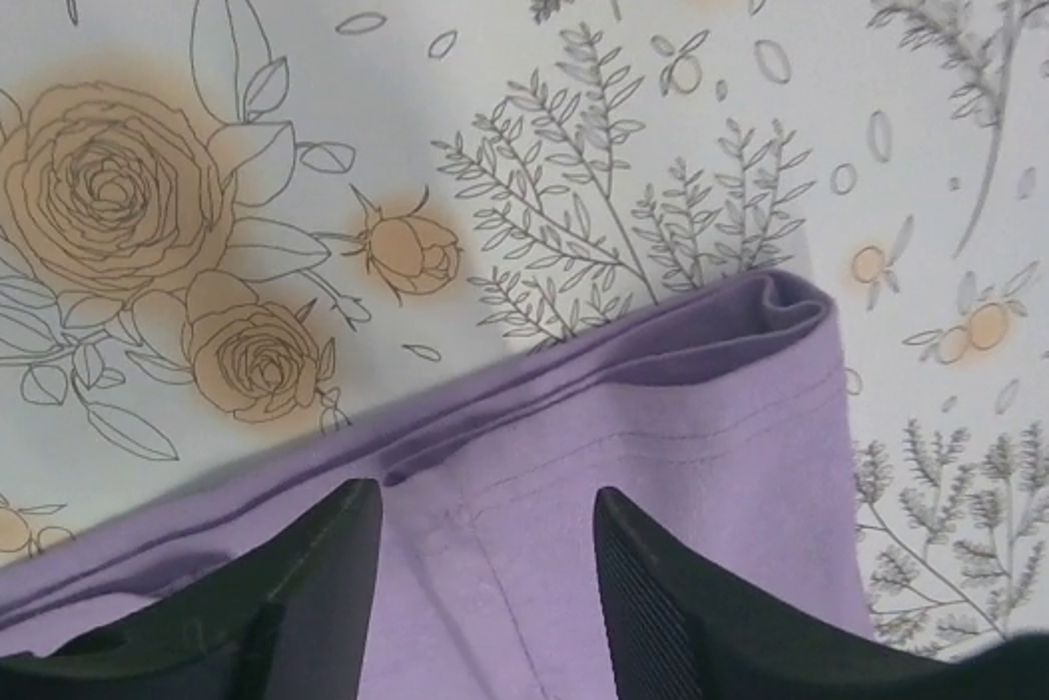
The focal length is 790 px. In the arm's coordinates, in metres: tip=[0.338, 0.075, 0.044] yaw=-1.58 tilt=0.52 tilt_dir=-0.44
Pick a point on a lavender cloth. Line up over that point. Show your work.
Lavender cloth: pixel (699, 405)
Going straight down, the gripper lands at: (449, 433)
Offset right in the picture ≈ 0.052 m
Offset up in the picture ≈ 0.009 m
Picture right, in the arm's axes = (cos(yaw), sin(yaw)) = (cos(-1.58), sin(-1.58)) = (-0.009, -1.000)
Picture up, in the arm's axes = (-sin(yaw), cos(yaw)) = (1.000, -0.009)
Move = offset right × picture right + offset up × picture up = 0.052 × (-0.009, -1.000) + 0.009 × (1.000, -0.009) = (0.009, -0.052) m
New position = tip + move = (0.338, 0.075) + (0.009, -0.052) = (0.347, 0.023) m
Length of the move = √(0.009² + (-0.052)²) = 0.053 m
Lined up already (within 0.02 m)? 0.053 ≥ 0.02, so no
